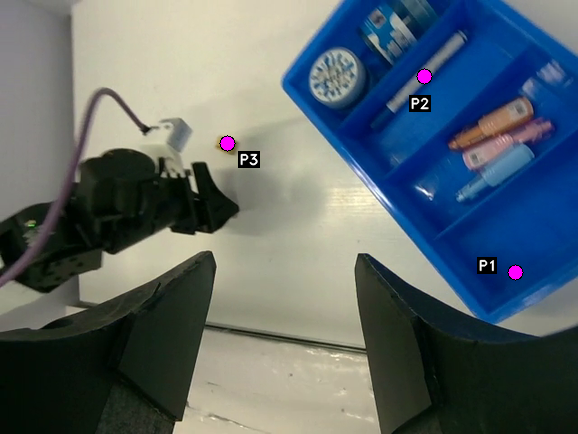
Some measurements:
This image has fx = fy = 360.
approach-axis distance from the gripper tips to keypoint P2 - 11.8 inches.
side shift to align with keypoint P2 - 5.9 inches right.
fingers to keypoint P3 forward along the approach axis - 14.5 inches.
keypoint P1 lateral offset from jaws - 9.2 inches right.
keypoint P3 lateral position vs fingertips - 4.3 inches left.
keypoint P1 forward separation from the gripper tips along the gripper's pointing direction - 4.4 inches.
